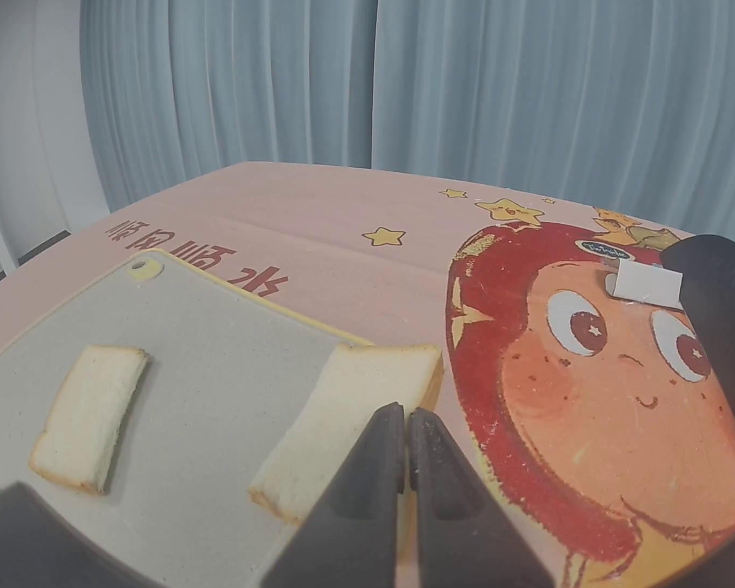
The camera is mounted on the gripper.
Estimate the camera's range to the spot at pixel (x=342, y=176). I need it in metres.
0.403 metres
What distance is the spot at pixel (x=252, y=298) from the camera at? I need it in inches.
6.8 inches
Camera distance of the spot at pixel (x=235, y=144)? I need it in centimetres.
116.0 centimetres
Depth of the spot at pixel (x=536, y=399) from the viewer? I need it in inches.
4.4 inches
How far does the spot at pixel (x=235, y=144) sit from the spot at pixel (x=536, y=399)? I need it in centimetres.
146.5 centimetres
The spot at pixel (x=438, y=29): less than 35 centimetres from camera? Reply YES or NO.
NO
